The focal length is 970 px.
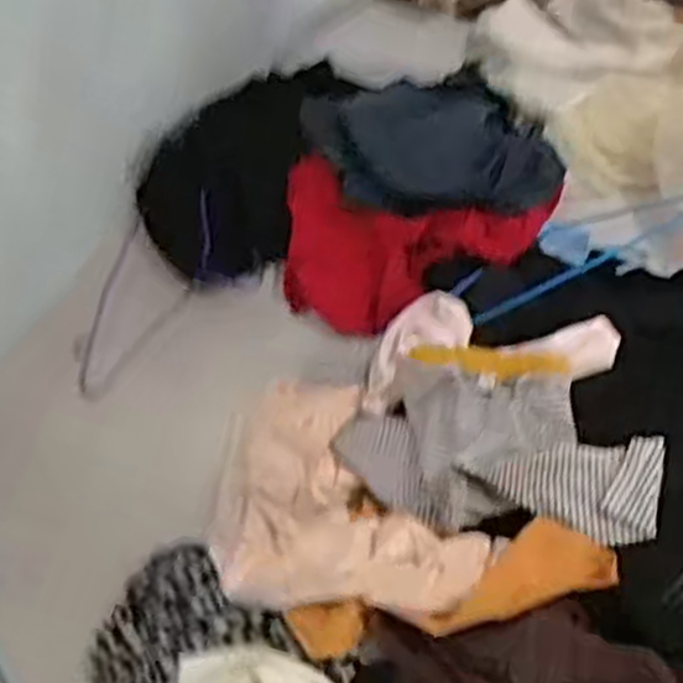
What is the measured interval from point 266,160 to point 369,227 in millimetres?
165

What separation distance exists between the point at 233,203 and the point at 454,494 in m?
0.536

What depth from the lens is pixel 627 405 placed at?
3.741ft

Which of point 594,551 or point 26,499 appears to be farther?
point 26,499

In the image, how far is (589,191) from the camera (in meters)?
1.353

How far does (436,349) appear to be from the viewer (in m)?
1.144

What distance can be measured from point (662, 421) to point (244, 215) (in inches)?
24.57

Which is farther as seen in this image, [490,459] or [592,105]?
[592,105]

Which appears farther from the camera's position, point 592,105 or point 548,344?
point 592,105

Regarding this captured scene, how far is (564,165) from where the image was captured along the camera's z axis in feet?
4.408

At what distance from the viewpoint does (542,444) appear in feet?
3.512

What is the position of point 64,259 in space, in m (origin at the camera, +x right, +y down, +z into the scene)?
(-0.378, -0.116, 1.411)

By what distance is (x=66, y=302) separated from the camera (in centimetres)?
144.2

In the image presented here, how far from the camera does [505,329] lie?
1.186 meters

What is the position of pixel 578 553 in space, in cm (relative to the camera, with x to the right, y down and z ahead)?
(25.8, 22.9, 103.2)

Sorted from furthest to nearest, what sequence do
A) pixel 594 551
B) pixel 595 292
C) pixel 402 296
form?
pixel 402 296
pixel 595 292
pixel 594 551

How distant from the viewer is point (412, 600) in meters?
1.049

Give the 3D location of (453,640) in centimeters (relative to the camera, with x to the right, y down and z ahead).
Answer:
(12.4, 32.2, 104.7)

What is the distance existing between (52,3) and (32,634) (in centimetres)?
79.1

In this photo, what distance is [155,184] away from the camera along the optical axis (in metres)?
1.395

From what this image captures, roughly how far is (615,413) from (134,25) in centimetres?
81.4

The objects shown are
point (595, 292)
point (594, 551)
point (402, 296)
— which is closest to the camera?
point (594, 551)

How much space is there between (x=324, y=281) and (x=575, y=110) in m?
0.418
